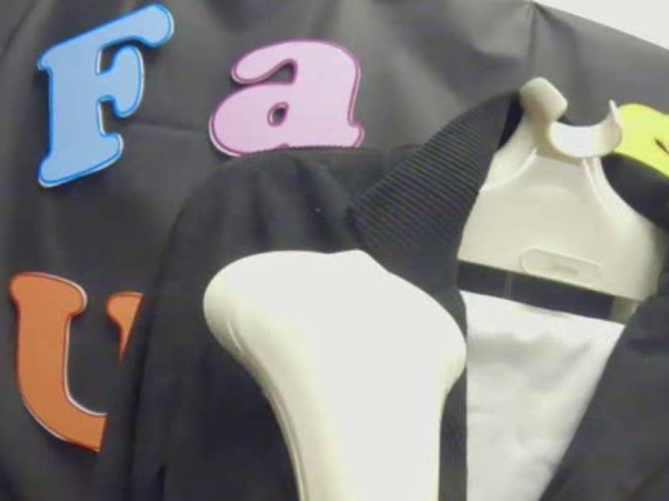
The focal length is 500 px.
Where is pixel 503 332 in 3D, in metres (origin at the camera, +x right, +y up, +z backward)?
(0.080, -0.043, -0.226)

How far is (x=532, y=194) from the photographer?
261 mm

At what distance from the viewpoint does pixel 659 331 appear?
216 millimetres

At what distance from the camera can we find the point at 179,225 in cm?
26.7

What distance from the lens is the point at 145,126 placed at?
71.5cm

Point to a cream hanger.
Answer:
(559, 215)

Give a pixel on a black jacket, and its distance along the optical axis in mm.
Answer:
(232, 380), 225 mm

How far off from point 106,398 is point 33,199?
38.0 cm

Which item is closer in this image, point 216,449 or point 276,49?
point 216,449

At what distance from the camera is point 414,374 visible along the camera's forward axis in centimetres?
13.7

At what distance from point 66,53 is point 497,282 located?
844 mm

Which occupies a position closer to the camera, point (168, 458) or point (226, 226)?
point (168, 458)

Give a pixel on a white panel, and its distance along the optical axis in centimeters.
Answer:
(529, 401), 22.0 centimeters

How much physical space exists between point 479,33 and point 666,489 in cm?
76.0

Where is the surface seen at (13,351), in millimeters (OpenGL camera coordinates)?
(-520, -158, -674)

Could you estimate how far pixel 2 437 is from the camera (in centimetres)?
64.8

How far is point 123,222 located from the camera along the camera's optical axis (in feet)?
2.277

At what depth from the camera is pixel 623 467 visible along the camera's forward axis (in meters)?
0.195

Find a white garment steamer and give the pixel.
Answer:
(351, 431)

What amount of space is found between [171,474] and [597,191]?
0.291 metres

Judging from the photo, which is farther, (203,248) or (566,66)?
(566,66)
